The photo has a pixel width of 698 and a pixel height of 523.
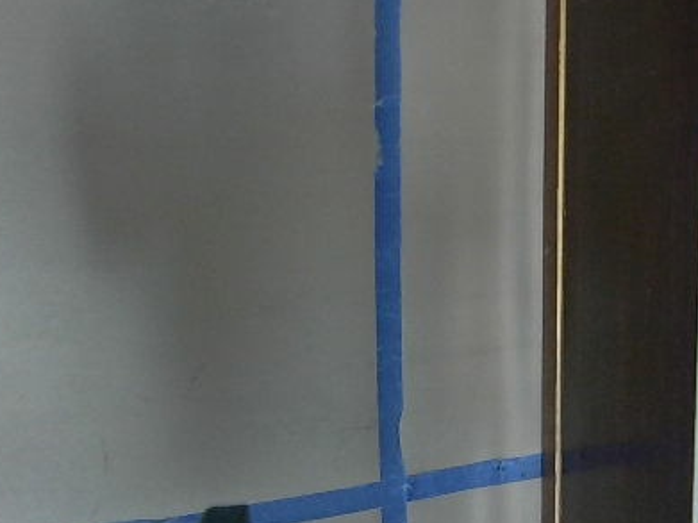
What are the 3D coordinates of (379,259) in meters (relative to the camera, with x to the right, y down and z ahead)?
(0.012, -0.001, 0.324)

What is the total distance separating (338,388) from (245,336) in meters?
0.042

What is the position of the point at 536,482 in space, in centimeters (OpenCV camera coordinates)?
(8.0, 9.5, 35.6)

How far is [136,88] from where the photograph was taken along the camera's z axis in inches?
11.53

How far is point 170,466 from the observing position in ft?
1.043

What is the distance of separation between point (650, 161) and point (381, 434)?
15.1cm

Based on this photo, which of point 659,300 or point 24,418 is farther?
point 24,418

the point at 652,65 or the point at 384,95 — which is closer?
the point at 652,65

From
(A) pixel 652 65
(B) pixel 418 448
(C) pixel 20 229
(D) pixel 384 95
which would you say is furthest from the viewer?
(B) pixel 418 448

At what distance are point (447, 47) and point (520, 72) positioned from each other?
0.032 metres

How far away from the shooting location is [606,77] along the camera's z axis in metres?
0.287

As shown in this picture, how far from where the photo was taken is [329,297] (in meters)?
0.321

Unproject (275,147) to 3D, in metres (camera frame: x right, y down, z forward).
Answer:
(-0.026, -0.042, 0.307)

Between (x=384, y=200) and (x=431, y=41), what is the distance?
63 millimetres

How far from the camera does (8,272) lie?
0.293m

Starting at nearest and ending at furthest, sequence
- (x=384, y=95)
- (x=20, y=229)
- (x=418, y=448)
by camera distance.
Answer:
(x=20, y=229), (x=384, y=95), (x=418, y=448)

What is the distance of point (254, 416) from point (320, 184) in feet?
0.297

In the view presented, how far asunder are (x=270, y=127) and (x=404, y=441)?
0.135m

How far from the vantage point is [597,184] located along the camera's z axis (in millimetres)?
297

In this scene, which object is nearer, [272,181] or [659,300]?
[659,300]

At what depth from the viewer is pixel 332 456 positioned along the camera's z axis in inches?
13.09

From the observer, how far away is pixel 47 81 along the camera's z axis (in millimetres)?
286

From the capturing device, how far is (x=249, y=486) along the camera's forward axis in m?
0.326
